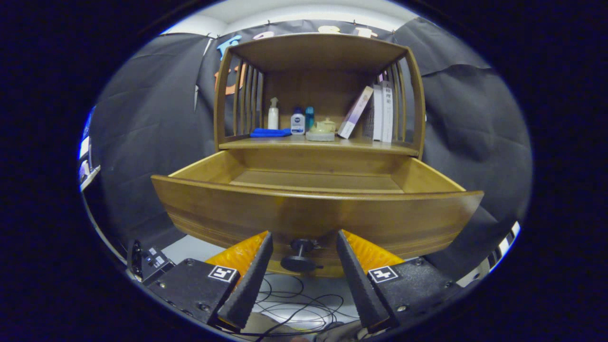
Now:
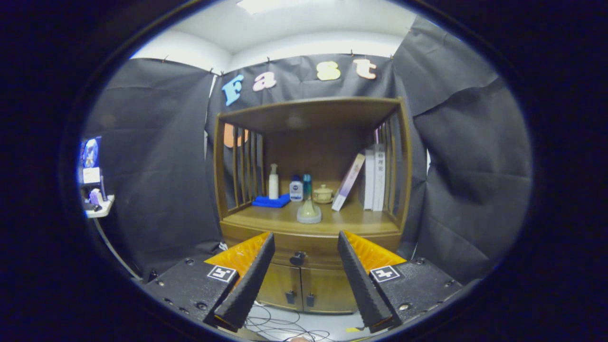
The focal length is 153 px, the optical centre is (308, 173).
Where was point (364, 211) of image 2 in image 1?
[373, 140]
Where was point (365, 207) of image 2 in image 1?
[374, 136]
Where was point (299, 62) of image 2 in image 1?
[300, 24]
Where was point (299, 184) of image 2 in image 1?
[301, 116]
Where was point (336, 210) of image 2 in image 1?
[344, 137]
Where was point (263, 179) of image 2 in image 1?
[261, 114]
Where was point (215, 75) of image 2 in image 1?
[211, 38]
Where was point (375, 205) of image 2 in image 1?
[384, 133]
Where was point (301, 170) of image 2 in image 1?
[303, 105]
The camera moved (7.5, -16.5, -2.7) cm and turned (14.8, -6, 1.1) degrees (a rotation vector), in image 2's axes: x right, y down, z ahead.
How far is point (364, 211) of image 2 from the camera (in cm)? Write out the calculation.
Match in image 1: (373, 140)
Lens distortion: too large to triangulate
Depth ≈ 50.9 cm
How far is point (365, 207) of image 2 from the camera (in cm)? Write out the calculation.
Match in image 1: (374, 136)
Lens distortion: too large to triangulate
Depth ≈ 51.3 cm
